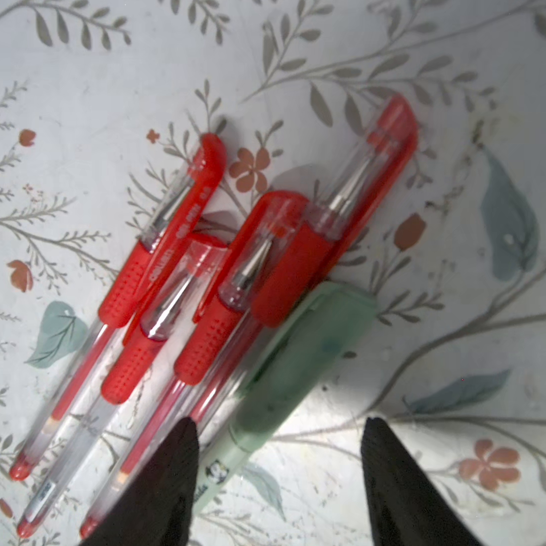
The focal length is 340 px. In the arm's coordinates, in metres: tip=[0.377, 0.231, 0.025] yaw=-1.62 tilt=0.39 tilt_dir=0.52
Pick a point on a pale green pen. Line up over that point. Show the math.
Pale green pen: at (304, 351)
Spot straight below the gripper: (292, 423)
Gap right in the picture ~ 0.004 m
Gap up in the picture ~ 0.023 m
Picture right, in the arm's axes = (cos(yaw), sin(yaw)) = (cos(-1.62), sin(-1.62)) = (-0.049, -0.999)
Picture up, in the arm's axes = (-sin(yaw), cos(yaw)) = (0.999, -0.049)
Move = gap right * picture right + gap up * picture up = 0.004 * (-0.049, -0.999) + 0.023 * (0.999, -0.049) = (0.023, -0.005) m
Goal = tip + move = (0.377, 0.231) + (0.023, -0.005) = (0.400, 0.226) m
Length of the move = sqrt(0.023**2 + (-0.005)**2) = 0.024 m
Lined up before moving (within 0.02 m)? 0.024 >= 0.02, so no
